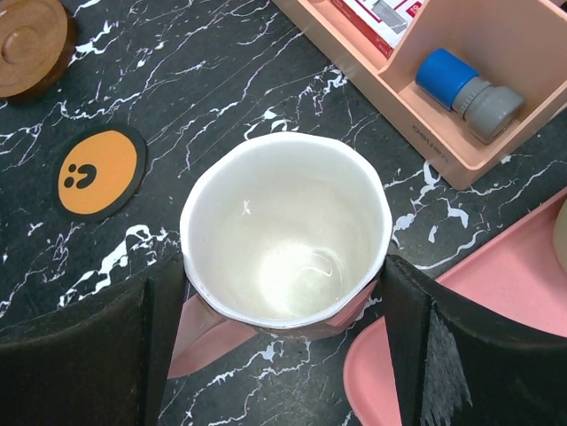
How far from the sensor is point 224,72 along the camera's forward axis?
0.312m

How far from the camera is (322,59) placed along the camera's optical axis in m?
0.292

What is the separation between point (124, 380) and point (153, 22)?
333 mm

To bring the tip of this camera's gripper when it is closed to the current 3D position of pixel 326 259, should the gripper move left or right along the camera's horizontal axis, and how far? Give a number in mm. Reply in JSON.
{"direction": "right", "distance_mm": 19}

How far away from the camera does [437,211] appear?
0.805 ft

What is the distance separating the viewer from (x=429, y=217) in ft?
0.807

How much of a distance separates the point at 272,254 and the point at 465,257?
0.125 metres

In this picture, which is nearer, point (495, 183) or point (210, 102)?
point (495, 183)

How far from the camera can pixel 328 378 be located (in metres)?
0.241

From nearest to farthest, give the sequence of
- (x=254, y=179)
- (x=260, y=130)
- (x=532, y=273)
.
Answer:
(x=254, y=179)
(x=532, y=273)
(x=260, y=130)

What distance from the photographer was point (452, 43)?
0.776 ft

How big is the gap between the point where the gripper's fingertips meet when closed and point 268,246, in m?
0.021

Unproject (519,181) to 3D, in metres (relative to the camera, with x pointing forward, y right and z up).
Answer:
(0.236, 0.151, 0.020)

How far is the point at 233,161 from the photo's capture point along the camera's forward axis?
0.143m

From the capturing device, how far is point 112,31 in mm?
352

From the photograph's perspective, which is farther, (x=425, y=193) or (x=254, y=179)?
(x=425, y=193)

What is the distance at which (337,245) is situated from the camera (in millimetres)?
164

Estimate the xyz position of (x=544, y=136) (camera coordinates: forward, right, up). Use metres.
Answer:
(0.238, 0.169, 0.050)

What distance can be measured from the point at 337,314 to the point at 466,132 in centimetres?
18.3

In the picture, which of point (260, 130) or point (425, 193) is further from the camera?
point (260, 130)

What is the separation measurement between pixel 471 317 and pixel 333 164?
0.248ft

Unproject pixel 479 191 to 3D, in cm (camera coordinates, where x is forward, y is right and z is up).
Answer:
(24.1, 12.7, 1.4)

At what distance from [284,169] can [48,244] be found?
10.17 inches

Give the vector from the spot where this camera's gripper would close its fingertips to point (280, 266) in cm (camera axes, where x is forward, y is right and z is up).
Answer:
(2.0, -0.2, -0.4)

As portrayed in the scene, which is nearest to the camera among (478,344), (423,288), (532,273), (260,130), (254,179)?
(478,344)

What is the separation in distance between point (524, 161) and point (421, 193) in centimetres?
6.8

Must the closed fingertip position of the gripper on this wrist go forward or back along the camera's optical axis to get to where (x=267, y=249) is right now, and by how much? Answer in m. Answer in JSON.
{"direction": "forward", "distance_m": 0.019}
